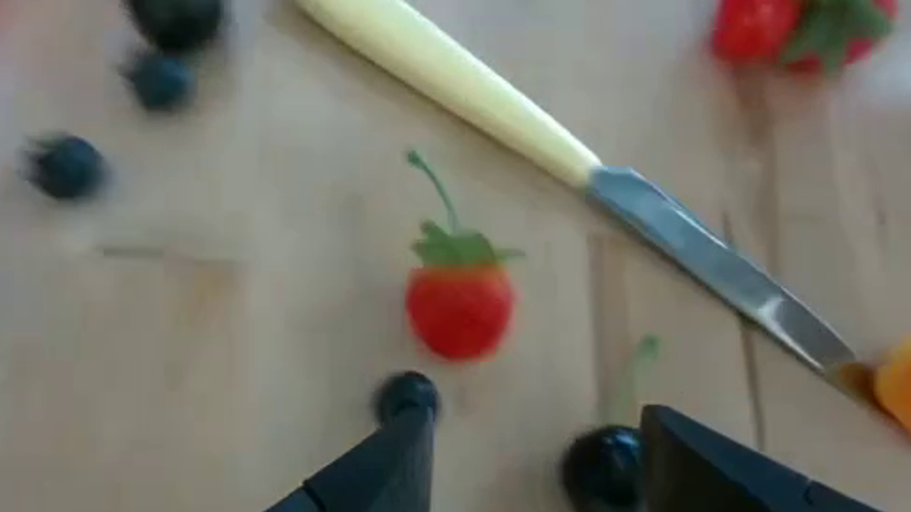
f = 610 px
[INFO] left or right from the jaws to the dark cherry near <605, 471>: right
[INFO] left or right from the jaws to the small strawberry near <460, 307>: left
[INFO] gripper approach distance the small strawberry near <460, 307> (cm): 3.7
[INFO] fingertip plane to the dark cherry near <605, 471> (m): 0.018
